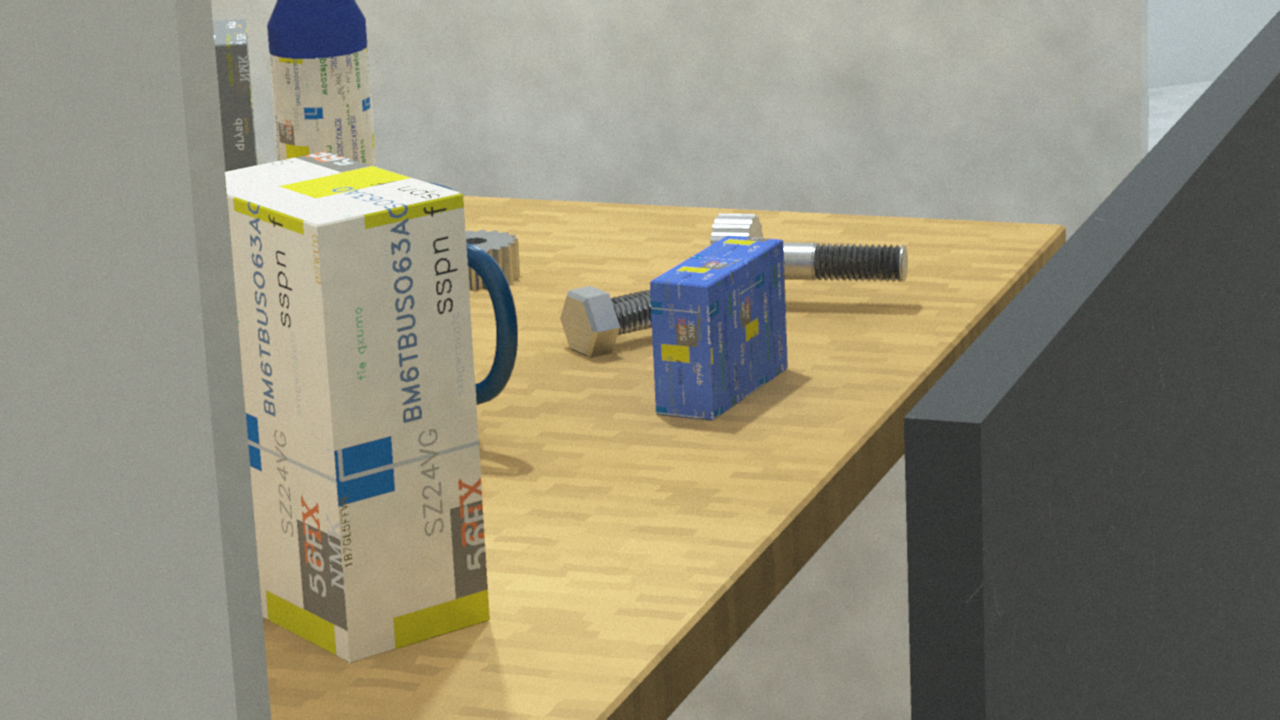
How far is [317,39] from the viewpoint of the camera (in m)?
1.96

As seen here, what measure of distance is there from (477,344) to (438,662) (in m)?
0.43

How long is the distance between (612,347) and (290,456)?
397mm

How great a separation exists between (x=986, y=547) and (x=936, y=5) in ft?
3.98

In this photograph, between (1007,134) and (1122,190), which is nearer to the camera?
(1122,190)

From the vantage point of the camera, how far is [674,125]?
2.13m

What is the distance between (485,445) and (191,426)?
64.1 cm

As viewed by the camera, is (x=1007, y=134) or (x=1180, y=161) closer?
(x=1180, y=161)

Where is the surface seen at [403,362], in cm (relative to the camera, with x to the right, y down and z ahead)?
(-9.1, 0.1, 130.7)

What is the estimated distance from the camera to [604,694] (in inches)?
50.44

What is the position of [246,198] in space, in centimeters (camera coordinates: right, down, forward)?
(-15.2, -6.2, 131.5)

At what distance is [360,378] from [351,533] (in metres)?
0.06

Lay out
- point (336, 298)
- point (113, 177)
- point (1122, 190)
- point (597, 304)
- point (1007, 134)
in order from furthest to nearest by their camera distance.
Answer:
1. point (1007, 134)
2. point (597, 304)
3. point (336, 298)
4. point (1122, 190)
5. point (113, 177)

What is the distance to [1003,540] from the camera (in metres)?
0.88

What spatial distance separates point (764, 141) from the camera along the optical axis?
6.923ft

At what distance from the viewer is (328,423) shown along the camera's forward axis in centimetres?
129.5

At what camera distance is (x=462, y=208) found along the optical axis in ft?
4.29

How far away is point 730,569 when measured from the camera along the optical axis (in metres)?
1.40

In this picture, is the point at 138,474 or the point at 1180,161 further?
the point at 1180,161

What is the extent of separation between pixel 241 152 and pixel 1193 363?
25.07 inches

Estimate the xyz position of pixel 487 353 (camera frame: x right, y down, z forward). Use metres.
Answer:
(-0.077, -0.003, 1.714)

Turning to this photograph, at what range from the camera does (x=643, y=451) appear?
155.4cm

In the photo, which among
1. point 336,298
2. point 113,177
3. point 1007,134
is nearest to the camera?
point 113,177
